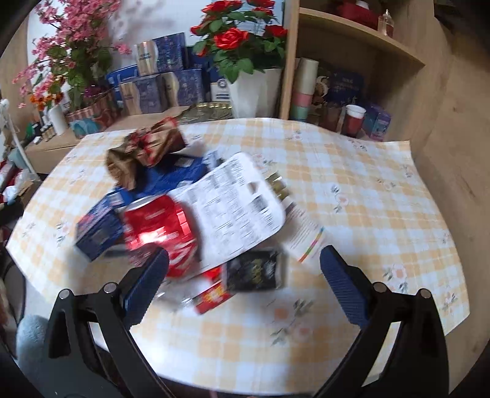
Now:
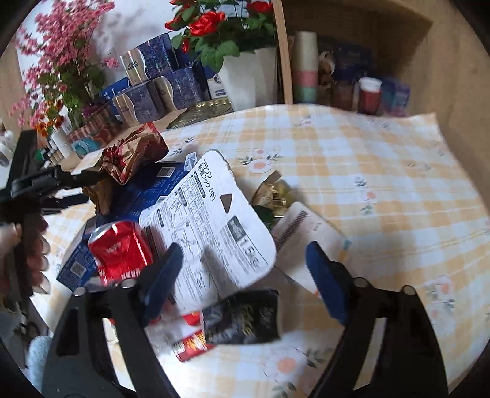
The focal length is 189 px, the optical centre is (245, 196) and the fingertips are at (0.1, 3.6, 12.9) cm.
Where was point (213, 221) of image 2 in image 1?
[241, 199]
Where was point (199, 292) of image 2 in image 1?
[226, 248]
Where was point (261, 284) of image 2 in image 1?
[266, 244]
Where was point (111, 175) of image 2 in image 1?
[138, 158]
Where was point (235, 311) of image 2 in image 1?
[249, 264]
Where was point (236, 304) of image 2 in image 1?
[250, 259]
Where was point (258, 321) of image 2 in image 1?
[264, 273]
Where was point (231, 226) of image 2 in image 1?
[256, 202]
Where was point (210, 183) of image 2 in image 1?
[241, 174]
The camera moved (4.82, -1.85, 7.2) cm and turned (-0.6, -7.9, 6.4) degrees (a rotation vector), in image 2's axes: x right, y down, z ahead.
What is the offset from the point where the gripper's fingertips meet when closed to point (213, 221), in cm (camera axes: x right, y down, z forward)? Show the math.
Same point in image 1: (241, 199)
Lens distortion: small
With the camera's turn undone = (241, 199) rotated by (0.6, 7.9, -6.4) degrees = (267, 196)
Disparity in x = 267 - 213 = 54 px
Pixels from centre = 267 - 245 = 22 px
Depth = (focal length · move right - pixels from centre · move ahead) / disparity = (189 · 4.82 - 22 · 7.2) / 54 = (910.98 - 158.4) / 54 = 752.58 / 54 = 13.9 cm
Right of the camera = (x - centre x) · depth / focal length = (213 - 245) · 13.9 / 189 = -2.4 cm
Down from the camera = (y - centre y) · depth / focal length = (221 - 196) · 13.9 / 189 = 1.8 cm
Offset = (right, down, depth) - fingertips = (-2.4, 1.8, 13.9) - (0.1, 3.6, 12.9) = (-2.5, -1.8, 1.0) cm
Between the fingers? maybe
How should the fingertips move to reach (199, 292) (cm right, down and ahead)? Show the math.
Same point in image 1: (226, 248)
Lens distortion: too large to triangulate
Estimated depth ≈ 12.9 cm
Right of the camera ≈ -3.6 cm
Down from the camera ≈ 7.4 cm
Offset = (right, down, depth) - fingertips = (-3.6, 7.4, 12.9) - (0.1, 3.6, 12.9) = (-3.7, 3.8, 0.0) cm
Between the fingers? no
